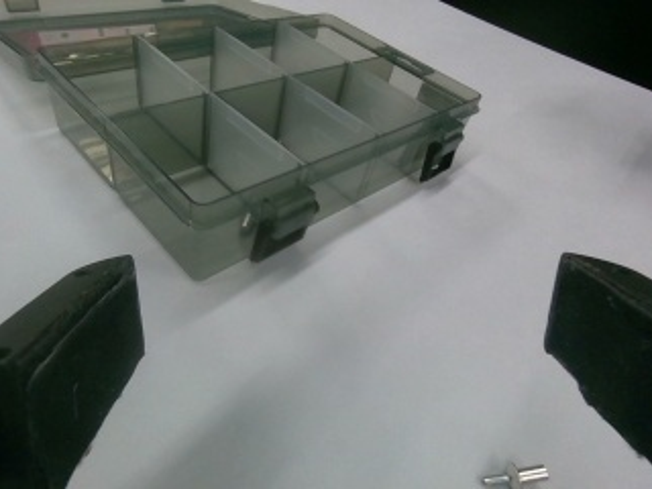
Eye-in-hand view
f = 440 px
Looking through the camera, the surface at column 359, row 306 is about 0.182 m away.
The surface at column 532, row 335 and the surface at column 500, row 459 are 0.062 m apart.
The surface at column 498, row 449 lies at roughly 0.152 m from the camera.
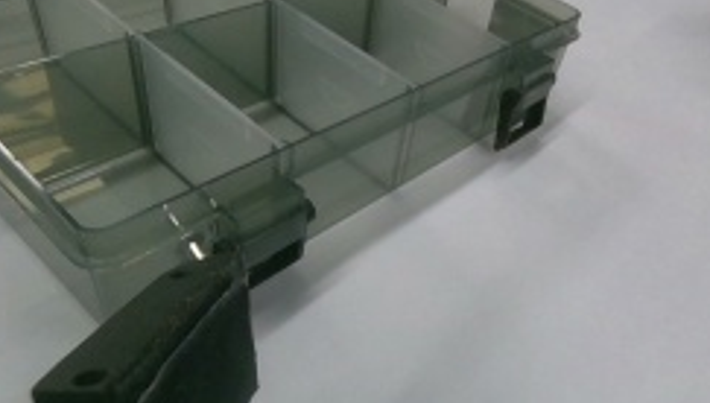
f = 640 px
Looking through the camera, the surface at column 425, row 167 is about 0.217 m away.
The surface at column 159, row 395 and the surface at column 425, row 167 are 0.158 m apart.
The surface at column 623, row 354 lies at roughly 0.172 m from the camera.
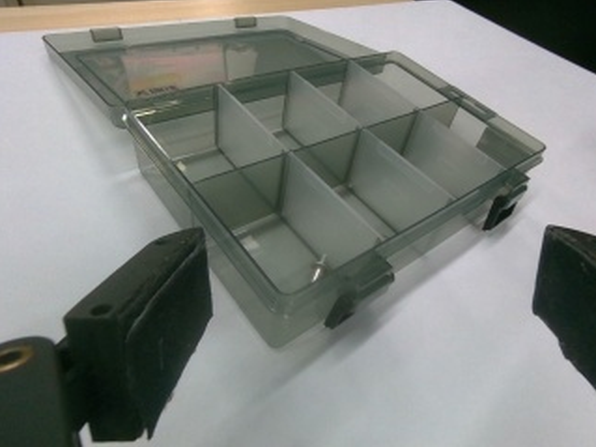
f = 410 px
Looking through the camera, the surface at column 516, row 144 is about 0.235 m away.
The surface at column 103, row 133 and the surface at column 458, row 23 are 0.442 m apart.
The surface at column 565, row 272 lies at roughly 0.076 m from the camera.
